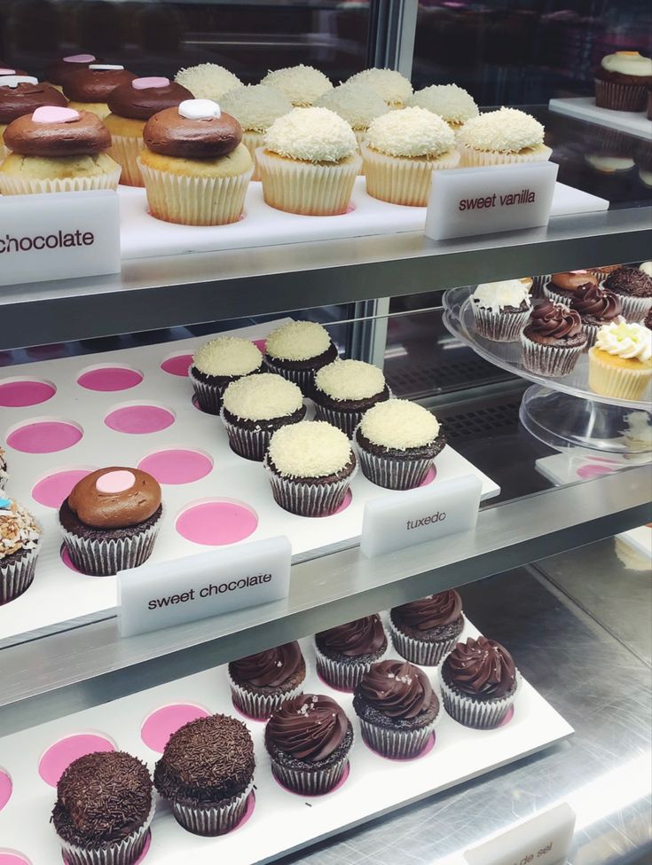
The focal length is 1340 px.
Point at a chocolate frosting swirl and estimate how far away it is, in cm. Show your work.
Position in the image: (308, 727)
Edges: (265, 732), (348, 722)
Size in the image = √((348 − 265)² + (732 − 722)²) = 84 px
Actual size ≈ 6.5 cm
Distance from the camera = focal length × actual size / size in the image = 1340 × 6.5 / 84 = 103.7 cm
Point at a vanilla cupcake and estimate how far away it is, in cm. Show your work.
Position in the image: (309, 162)
Edges: (305, 215), (313, 107)
Size in the image = √((313 − 305)² + (215 − 107)²) = 108 px
Actual size ≈ 7.2 cm
Distance from the camera = focal length × actual size / size in the image = 1340 × 7.2 / 108 = 89.3 cm
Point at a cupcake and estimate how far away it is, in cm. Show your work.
Position in the image: (195, 165)
Edges: (182, 102), (208, 224)
Size in the image = √((208 − 182)² + (224 − 102)²) = 125 px
Actual size ≈ 7.9 cm
Distance from the camera = focal length × actual size / size in the image = 1340 × 7.9 / 125 = 84.7 cm
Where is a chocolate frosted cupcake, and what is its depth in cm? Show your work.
Position in the image: (208, 774)
Edges: (200, 834), (216, 715)
Size in the image = √((216 − 200)² + (834 − 715)²) = 120 px
Actual size ≈ 9.0 cm
Distance from the camera = focal length × actual size / size in the image = 1340 × 9.0 / 120 = 100.5 cm
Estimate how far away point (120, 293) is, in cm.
76.1
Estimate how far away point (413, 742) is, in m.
1.099
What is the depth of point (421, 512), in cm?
94.4
